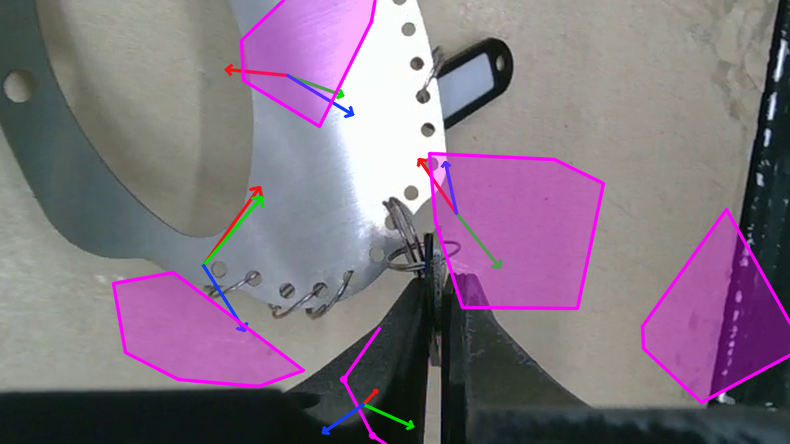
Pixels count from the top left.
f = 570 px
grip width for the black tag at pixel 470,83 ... 2.1 centimetres
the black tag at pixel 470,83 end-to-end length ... 3.3 centimetres
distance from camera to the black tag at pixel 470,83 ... 21.3 centimetres
